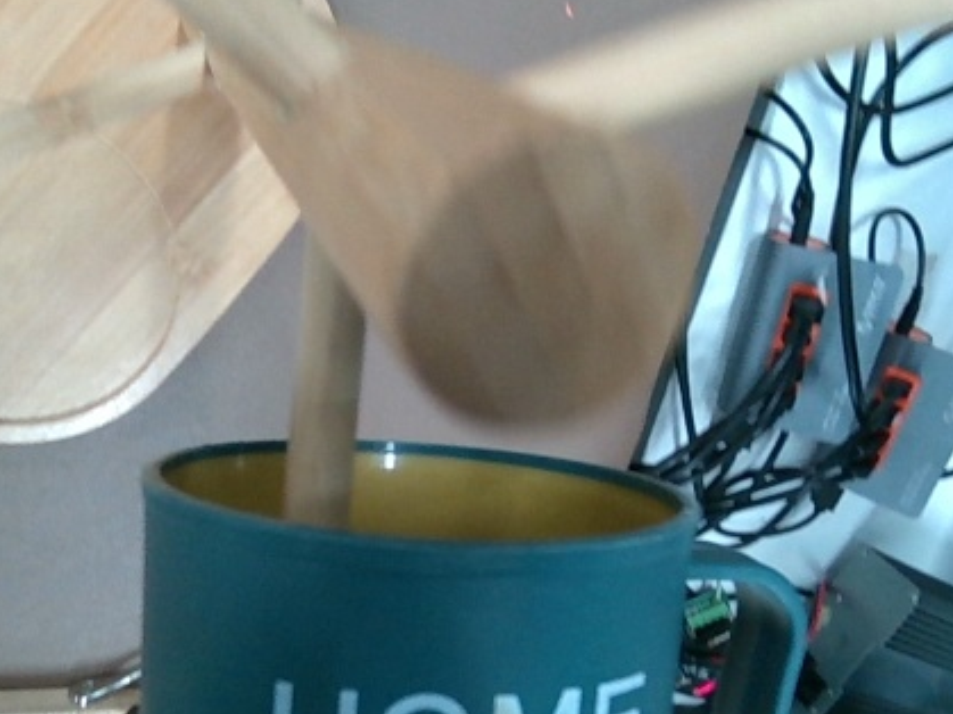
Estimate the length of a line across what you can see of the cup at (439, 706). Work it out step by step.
Real size ≈ 6.8 cm
Edges: (144, 706), (669, 706)
Size in the image = 669 − 144 = 525 px
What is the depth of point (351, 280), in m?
0.081
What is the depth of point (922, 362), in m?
0.457
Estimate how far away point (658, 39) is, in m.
0.096
